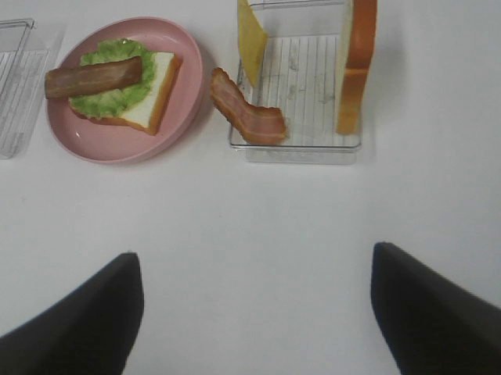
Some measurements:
Suppose a tracker confused the two and placed the bacon strip at (88, 80) at the pink-brown bacon slice at (260, 124)'s location. In the image, is its error toward the left or right?
Answer: right
Sorting by position in the frame with the lowest in the image listed first, which of the pink-brown bacon slice at (260, 124) or the yellow cheese slice at (253, 38) comes first?
Answer: the pink-brown bacon slice
If the pink-brown bacon slice at (260, 124) were turned to face away from the bacon strip at (88, 80), which way would it face in the image, left or right?
Answer: right
